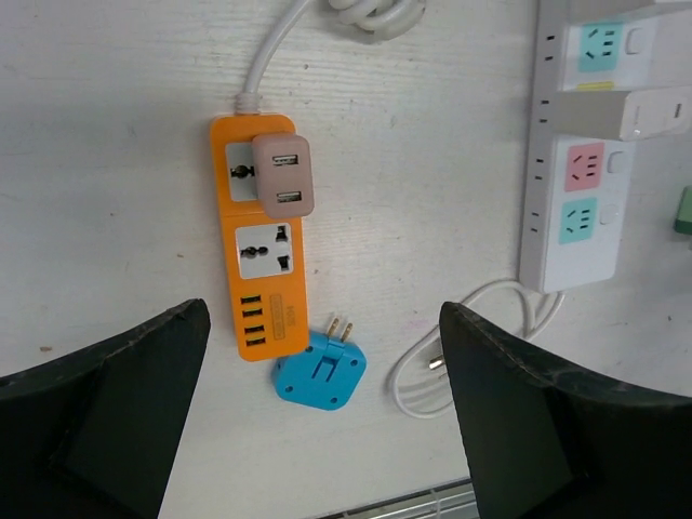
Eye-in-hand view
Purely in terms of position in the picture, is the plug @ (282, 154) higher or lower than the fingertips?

higher

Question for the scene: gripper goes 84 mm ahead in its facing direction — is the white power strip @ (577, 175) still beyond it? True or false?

true

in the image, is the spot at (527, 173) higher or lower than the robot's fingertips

higher

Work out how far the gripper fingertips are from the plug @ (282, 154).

92 mm

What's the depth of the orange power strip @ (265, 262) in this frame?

268 mm

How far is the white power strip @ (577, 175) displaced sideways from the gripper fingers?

185 mm right

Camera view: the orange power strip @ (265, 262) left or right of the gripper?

left

